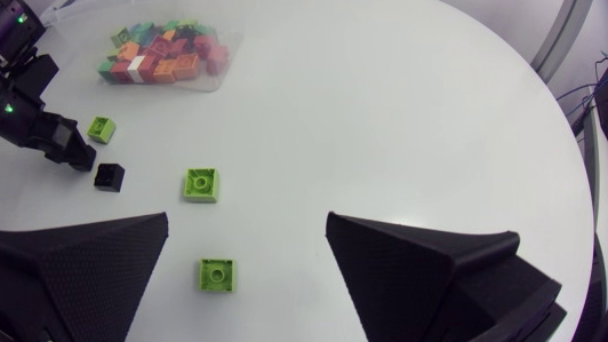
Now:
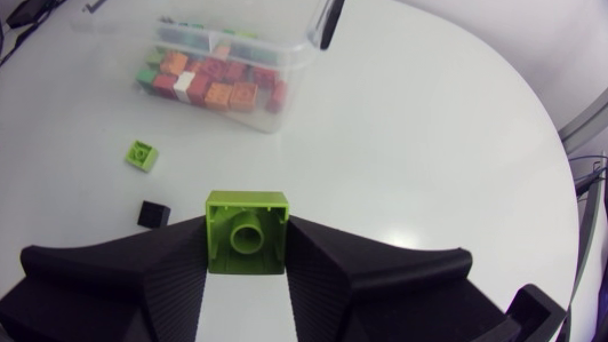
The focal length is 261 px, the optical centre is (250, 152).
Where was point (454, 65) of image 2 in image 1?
[398, 17]
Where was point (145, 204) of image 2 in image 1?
[100, 166]
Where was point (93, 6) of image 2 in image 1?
[58, 8]
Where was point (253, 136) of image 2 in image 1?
[197, 97]
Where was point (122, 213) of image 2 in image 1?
[84, 182]
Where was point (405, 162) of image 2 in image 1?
[352, 97]
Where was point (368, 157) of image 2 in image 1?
[310, 96]
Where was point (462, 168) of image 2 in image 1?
[420, 96]
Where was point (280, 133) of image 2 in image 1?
[222, 90]
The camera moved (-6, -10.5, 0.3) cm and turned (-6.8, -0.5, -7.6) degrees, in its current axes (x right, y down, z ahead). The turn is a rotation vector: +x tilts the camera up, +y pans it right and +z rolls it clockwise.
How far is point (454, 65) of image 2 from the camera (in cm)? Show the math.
Same point in image 1: (398, 17)
Lens distortion: too large to triangulate
Depth by eye ≈ 36.6 cm
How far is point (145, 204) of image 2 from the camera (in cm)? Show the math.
Same point in image 1: (100, 166)
Lens distortion: too large to triangulate
Depth by eye ≈ 28.9 cm
